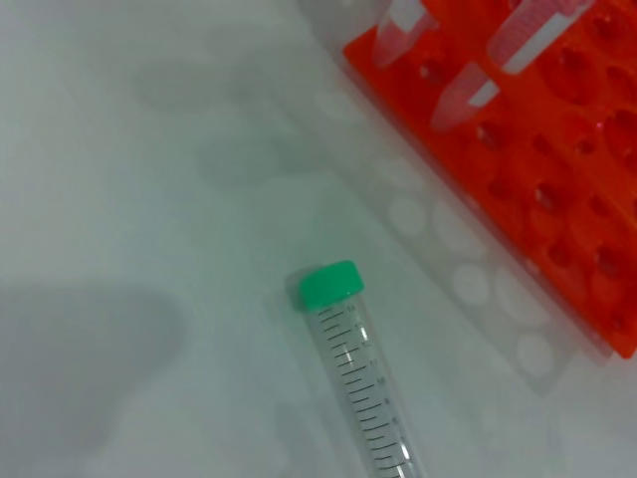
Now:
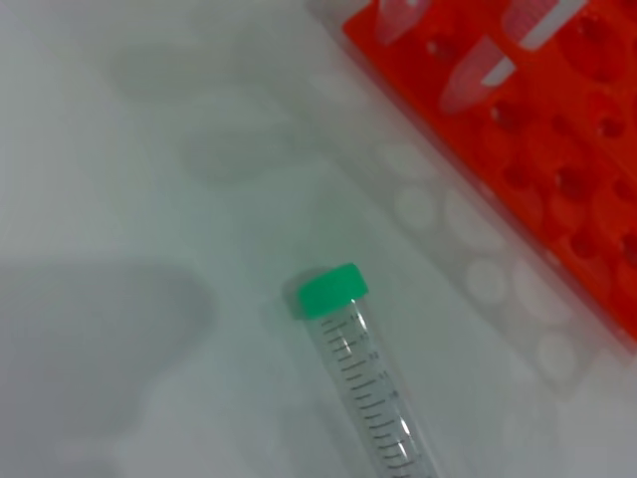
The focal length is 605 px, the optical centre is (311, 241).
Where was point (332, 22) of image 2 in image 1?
[334, 46]
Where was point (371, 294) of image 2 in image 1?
[366, 291]
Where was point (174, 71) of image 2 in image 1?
[190, 84]
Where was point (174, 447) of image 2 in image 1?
[182, 423]
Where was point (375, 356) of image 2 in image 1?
[368, 346]
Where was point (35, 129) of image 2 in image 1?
[64, 132]
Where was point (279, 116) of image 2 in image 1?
[284, 128]
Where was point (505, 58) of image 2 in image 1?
[489, 81]
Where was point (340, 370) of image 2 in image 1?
[335, 360]
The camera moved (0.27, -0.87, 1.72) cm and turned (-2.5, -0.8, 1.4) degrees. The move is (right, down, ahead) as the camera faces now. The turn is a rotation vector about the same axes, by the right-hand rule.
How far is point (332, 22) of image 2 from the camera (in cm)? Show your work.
Same point in image 1: (334, 46)
Lens distortion: small
With the camera's turn undone = (334, 46) rotated by (2.5, 0.8, -1.4) degrees = (338, 16)
Shift in x = 338 - 332 = 6 px, too small to triangulate
Depth by eye ~ 22.2 cm
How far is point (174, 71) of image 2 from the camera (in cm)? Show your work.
Same point in image 1: (190, 84)
Lens distortion: small
With the camera's turn undone = (190, 84) rotated by (2.5, 0.8, -1.4) degrees = (193, 59)
Shift in x = 193 - 174 = 19 px
Pixels from centre = 193 - 311 = -118 px
Depth = (focal length * move right - pixels from centre * move ahead) / shift = (605 * 0.27 - (-118) * 1.72) / 19 = (163.35 - (-202.96)) / 19 = 366.31 / 19 = 19.3 cm
